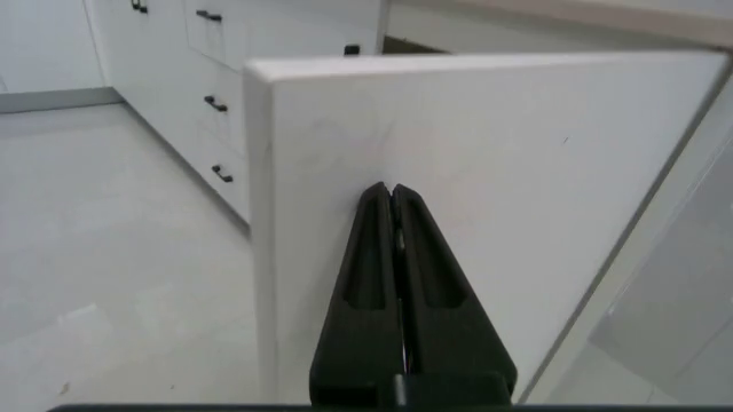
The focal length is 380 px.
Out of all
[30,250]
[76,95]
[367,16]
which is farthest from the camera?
[76,95]

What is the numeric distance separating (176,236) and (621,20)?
1.208 metres

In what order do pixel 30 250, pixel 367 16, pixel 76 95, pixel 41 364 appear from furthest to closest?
pixel 76 95
pixel 30 250
pixel 41 364
pixel 367 16

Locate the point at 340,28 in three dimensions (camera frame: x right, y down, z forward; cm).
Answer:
(-4.4, -30.9, 62.8)

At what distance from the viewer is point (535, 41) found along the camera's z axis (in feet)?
1.311

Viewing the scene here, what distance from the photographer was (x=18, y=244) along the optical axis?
1097 millimetres

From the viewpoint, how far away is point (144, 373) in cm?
78.6

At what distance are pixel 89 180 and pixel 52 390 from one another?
3.048ft

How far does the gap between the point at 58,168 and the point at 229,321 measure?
3.769ft

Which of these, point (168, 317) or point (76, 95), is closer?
point (168, 317)

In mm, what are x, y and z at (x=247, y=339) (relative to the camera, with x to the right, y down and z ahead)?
(-281, 309, 875)

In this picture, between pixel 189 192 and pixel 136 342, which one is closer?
pixel 136 342

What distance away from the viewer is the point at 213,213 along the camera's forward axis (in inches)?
50.61

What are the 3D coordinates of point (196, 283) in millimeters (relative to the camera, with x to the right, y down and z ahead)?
(-465, 203, 1010)

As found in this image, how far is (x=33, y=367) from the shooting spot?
2.550 ft

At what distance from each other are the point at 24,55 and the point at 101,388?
1.561 meters

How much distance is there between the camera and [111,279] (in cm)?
100.0

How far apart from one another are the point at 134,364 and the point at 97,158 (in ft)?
3.714

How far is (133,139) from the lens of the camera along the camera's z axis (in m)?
1.729

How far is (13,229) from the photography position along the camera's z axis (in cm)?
114.8

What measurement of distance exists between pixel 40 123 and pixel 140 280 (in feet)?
4.616

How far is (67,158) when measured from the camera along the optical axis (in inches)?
60.82

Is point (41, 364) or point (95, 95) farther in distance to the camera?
point (95, 95)
